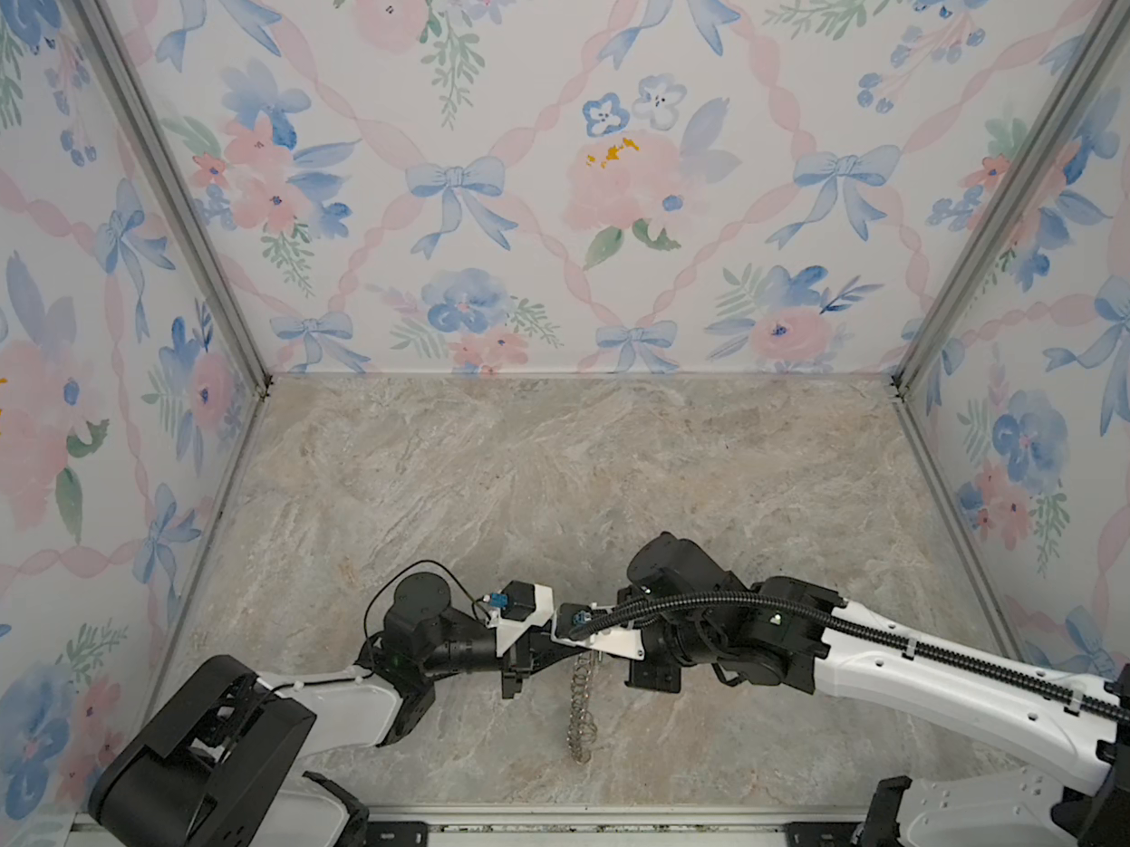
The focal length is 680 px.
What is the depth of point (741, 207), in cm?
101.5
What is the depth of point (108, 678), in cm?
84.2
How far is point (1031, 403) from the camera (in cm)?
96.2
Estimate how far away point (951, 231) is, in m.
1.039
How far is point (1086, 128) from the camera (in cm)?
86.5
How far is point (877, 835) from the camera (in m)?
0.656
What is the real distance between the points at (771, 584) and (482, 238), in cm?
71.4
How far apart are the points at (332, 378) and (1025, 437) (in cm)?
111.4
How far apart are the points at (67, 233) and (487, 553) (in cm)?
65.6
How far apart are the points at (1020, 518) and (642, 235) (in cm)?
69.3
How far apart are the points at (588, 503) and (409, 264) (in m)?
0.478
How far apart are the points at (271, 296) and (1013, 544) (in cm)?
122.2
